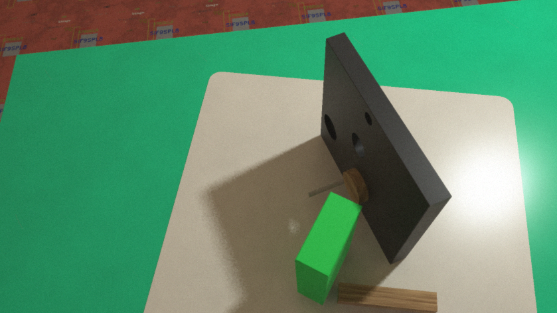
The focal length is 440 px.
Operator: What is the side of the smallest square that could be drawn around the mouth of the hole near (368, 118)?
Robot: 1.3 cm.
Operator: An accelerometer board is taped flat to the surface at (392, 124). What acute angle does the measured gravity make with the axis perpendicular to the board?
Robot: 0 deg.
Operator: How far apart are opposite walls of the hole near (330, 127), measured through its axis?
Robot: 3.4 cm.
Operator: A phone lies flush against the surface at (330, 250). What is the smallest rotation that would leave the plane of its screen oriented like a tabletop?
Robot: 0 deg.
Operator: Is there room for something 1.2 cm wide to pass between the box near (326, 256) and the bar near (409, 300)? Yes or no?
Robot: No.
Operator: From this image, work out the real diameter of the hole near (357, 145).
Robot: 2.8 cm.
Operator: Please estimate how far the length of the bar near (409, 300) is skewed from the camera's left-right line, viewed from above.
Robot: 7 deg.
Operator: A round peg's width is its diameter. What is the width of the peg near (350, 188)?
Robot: 4.0 cm.
